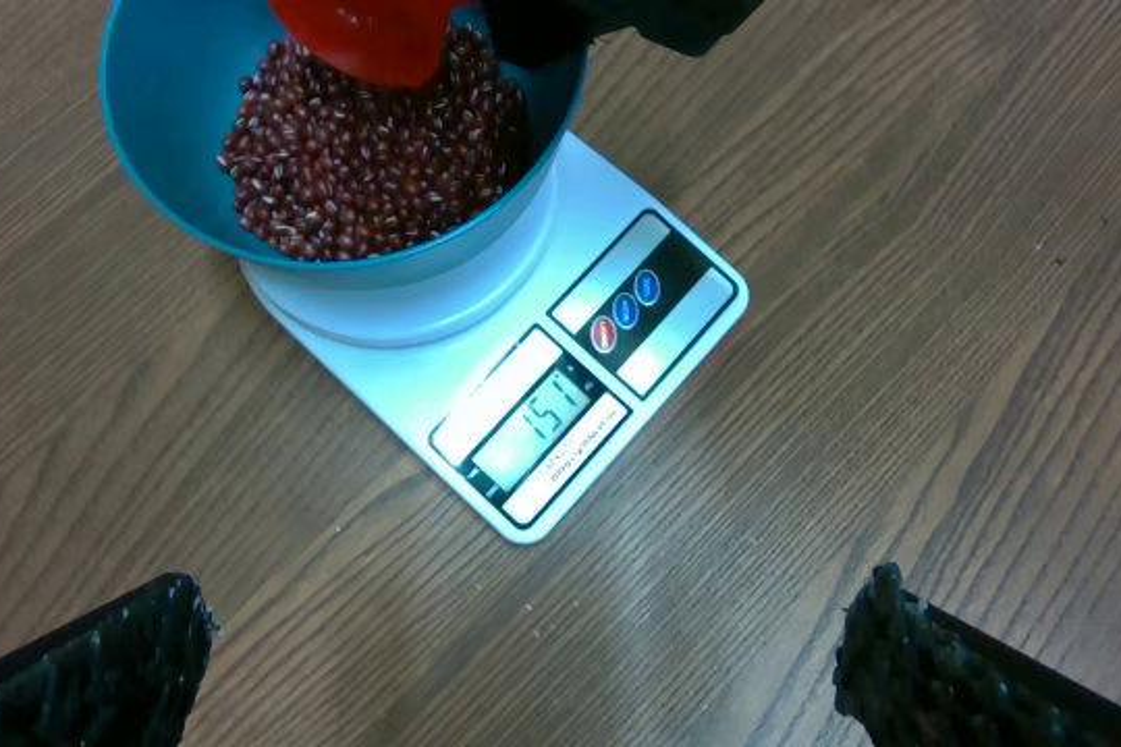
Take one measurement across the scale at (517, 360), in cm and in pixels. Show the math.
Physical size: about 14.9 cm
Opposite edges: (379, 415), (614, 169)
Size in pixels = sqrt((614 - 379)^2 + (415 - 169)^2) = 340 px
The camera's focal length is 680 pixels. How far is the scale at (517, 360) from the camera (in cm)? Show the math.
Distance from the camera = focal length * physical size / size in pixels = 680 * 14.9 / 340 = 29.8 cm
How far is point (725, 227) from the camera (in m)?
0.32
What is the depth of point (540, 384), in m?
0.28
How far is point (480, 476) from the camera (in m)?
0.27
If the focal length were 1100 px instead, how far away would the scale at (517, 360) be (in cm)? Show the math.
Distance from the camera = focal length * physical size / size in pixels = 1100 * 14.9 / 340 = 48.2 cm
